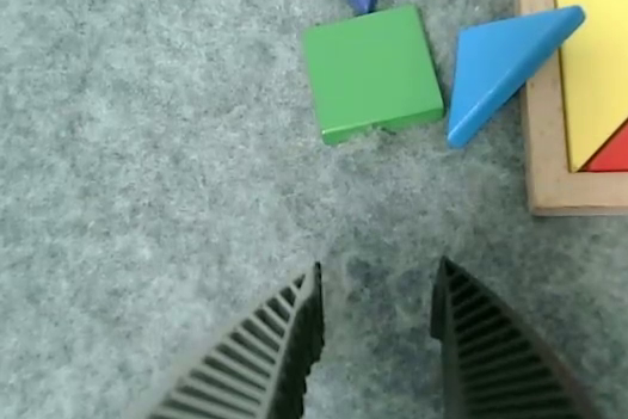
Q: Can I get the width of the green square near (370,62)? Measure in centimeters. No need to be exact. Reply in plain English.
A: Width-wise, the green square near (370,62) comes in at 3 centimeters.
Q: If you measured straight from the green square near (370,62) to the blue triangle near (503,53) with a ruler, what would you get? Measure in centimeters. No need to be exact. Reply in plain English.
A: Measured point to point, the green square near (370,62) and the blue triangle near (503,53) are 4 centimeters apart.
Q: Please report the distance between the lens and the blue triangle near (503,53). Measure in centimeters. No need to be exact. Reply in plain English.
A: From the viewpoint of this photo, the blue triangle near (503,53) is 15 centimeters away.
